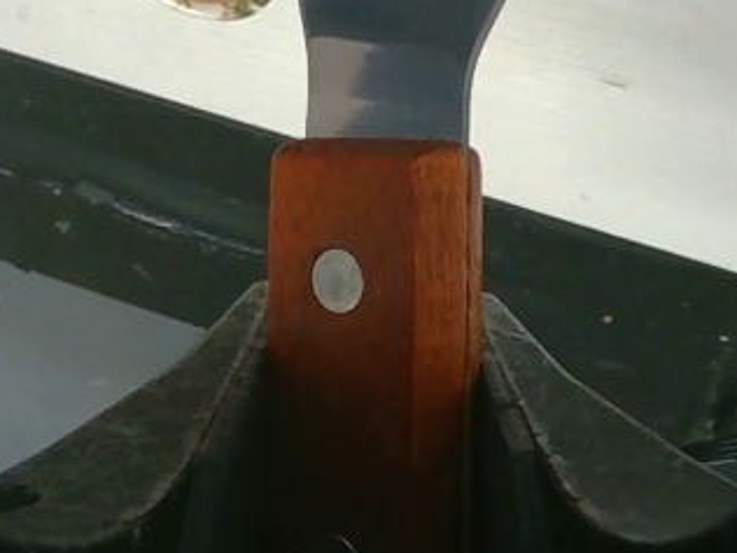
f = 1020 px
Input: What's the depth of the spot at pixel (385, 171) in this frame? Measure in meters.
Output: 0.105 m
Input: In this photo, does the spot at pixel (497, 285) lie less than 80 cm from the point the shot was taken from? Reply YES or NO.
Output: YES
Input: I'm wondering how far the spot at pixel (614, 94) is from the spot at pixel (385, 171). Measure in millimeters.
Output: 144 mm
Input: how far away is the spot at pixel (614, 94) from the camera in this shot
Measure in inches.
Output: 9.2 in
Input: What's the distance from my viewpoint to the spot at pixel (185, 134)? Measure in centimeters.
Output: 30.7 cm
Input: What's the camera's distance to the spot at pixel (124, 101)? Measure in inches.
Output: 11.9 in
